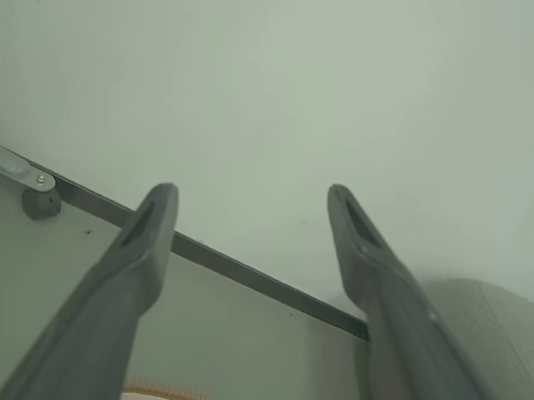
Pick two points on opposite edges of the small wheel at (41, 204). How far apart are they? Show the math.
Physical size: about 6.3 cm
Endpoints: (22, 204), (60, 204)
Size in pixels = 60 - 22 = 38 px
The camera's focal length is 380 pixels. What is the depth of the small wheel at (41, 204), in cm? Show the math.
Distance from the camera = focal length * physical size / size in pixels = 380 * 6.3 / 38 = 63.0 cm
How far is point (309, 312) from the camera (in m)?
0.865
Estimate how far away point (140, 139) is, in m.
0.647
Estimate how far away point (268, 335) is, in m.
0.765
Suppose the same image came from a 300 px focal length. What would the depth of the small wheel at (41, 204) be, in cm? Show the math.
Distance from the camera = focal length * physical size / size in pixels = 300 * 6.3 / 38 = 49.7 cm
